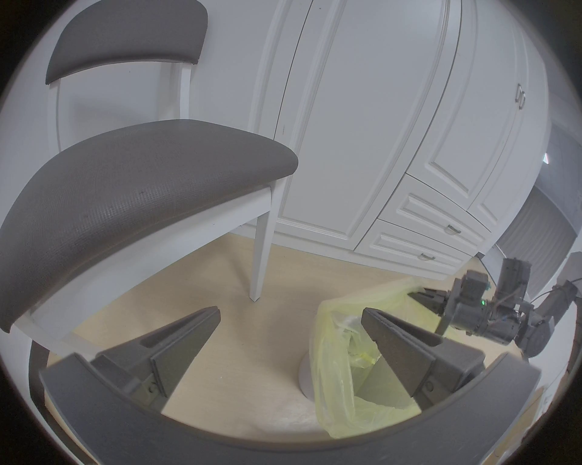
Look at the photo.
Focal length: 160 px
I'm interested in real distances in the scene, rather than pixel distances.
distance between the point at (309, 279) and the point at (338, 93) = 59.3 centimeters.
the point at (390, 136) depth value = 33.8 centimeters.
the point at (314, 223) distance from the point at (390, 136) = 37.0 centimeters.
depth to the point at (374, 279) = 65.4 centimeters.
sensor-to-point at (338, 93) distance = 29.2 centimeters.
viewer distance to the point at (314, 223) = 56.4 centimeters.
